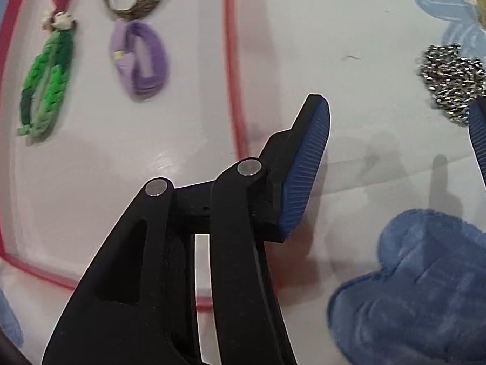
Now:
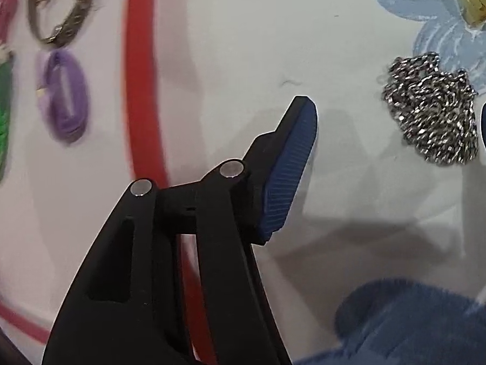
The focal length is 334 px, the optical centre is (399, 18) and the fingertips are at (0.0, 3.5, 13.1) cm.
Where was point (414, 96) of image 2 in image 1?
[442, 73]
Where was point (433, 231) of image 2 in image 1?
[457, 172]
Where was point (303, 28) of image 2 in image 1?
[360, 20]
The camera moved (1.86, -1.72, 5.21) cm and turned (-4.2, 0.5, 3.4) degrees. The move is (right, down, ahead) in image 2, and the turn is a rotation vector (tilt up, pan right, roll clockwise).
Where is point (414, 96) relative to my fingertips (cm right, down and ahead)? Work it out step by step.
Same point in image 1: (442, 73)
Lens distortion: small
With the camera's turn undone = (442, 73) rotated by (4.2, -0.5, -3.4) degrees = (441, 46)
Shift in y = 46 - 96 = -50 px
Pixels from centre = 46 - 18 = 28 px
Depth = (focal length · move down - pixels from centre · move ahead) / shift = (334 · (-1.72) - 28 · 5.21) / (-50) = (-574.48 - 145.88) / (-50) = -720.36 / (-50) = 14.4 cm
Right of the camera = (x - centre x) · depth / focal length = (414 - 399) · 14.4 / 334 = 0.6 cm
Down from the camera = (y - centre y) · depth / focal length = (96 - 18) · 14.4 / 334 = 3.4 cm
From the fingertips = (right, down, depth) - fingertips = (0.6, 3.4, 14.4) - (0.0, 3.5, 13.1) = (0.6, -0.1, 1.3) cm
Between the fingers? maybe
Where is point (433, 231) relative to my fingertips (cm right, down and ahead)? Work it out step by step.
Same point in image 1: (457, 172)
Lens distortion: too large to triangulate
Depth by eye ≈ 11.2 cm
Right of the camera ≈ 1.4 cm
Down from the camera ≈ 8.4 cm
From the fingertips = (right, down, depth) - fingertips = (1.4, 8.4, 11.2) - (0.0, 3.5, 13.1) = (1.4, 4.9, -1.9) cm
Between the fingers? no
